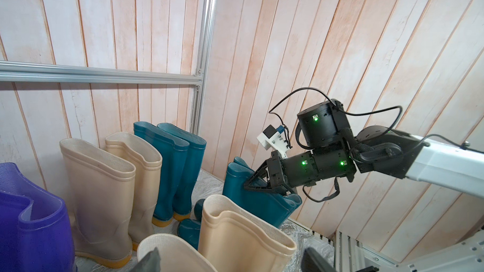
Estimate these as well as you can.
The beige rain boot seen at [100, 174] is located 32.9 cm from the end effector's fingertips.
For alignment with the end purple boot seen at [27, 219], the direction of travel is left.
The TCP must translate sideways to align with the blue boot seen at [172, 146], by 14.5 cm left.
